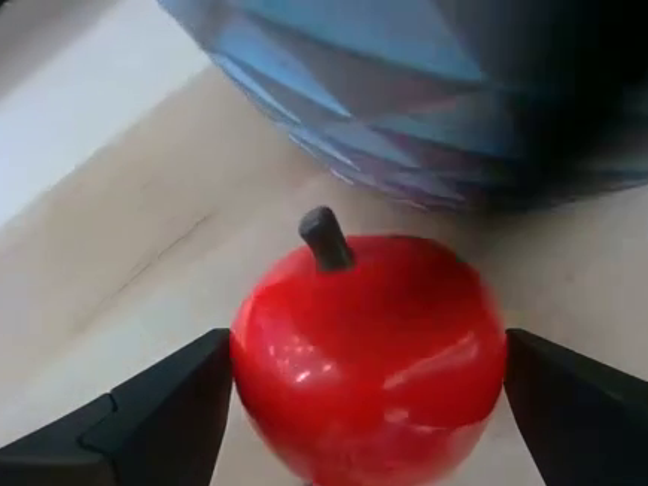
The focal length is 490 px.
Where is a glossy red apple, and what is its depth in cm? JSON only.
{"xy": [367, 365], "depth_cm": 8.6}
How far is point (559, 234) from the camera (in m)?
0.133
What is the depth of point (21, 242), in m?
0.148
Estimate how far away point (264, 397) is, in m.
0.092
